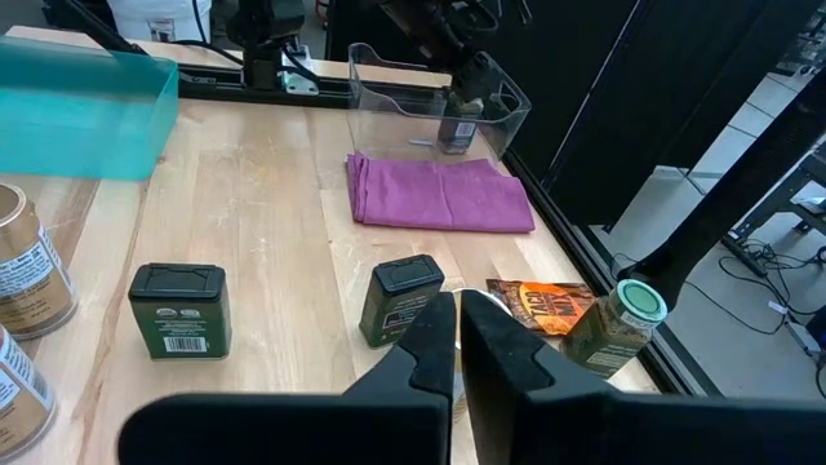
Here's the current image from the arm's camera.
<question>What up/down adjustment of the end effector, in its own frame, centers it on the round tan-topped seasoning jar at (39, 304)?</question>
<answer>9.8 cm down</answer>
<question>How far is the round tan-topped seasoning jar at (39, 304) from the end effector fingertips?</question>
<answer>about 34.7 cm</answer>
